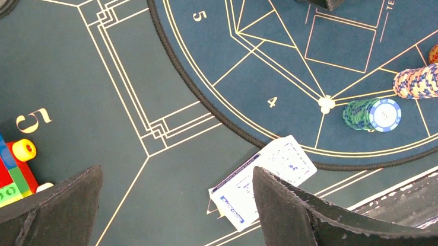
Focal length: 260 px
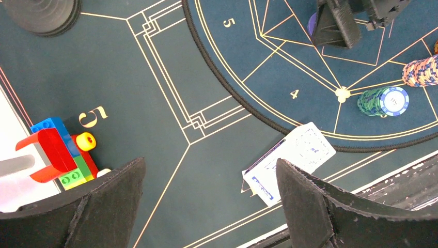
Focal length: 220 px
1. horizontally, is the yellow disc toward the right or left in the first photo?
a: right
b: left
b
